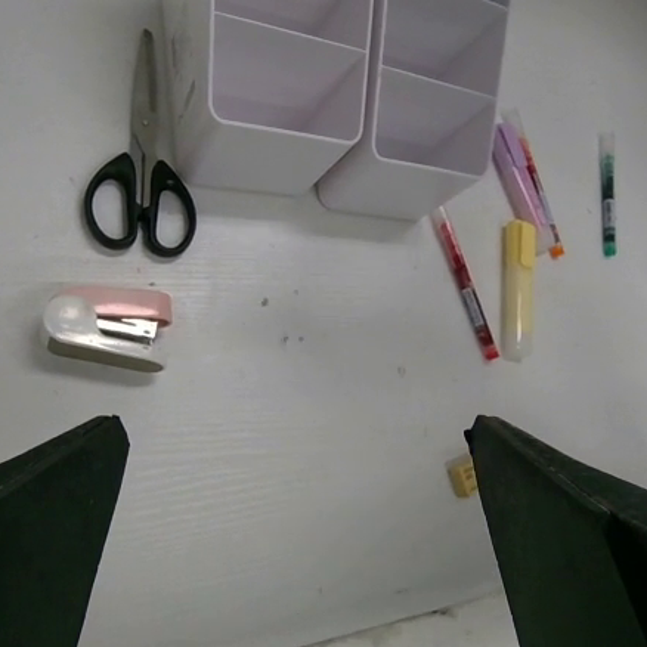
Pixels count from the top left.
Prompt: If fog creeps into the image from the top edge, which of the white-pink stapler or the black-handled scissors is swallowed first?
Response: The black-handled scissors

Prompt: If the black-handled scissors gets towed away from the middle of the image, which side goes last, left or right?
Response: Right

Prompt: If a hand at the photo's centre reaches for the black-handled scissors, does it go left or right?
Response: Left

